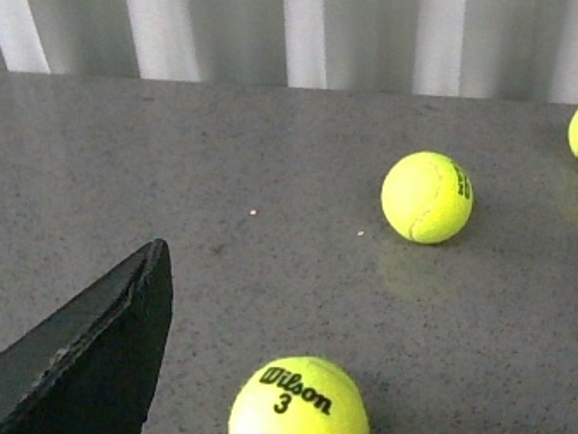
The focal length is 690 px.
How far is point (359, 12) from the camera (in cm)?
67.4
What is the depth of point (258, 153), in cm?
60.1
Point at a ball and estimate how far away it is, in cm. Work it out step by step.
Pixel: (299, 421)
Edges: (228, 430), (367, 430)
Size in the image = 367 - 228 = 139 px
Real size ≈ 6.6 cm
Depth = focal length * real size / size in the image = 690 * 6.6 / 139 = 32.8 cm
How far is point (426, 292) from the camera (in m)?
0.468
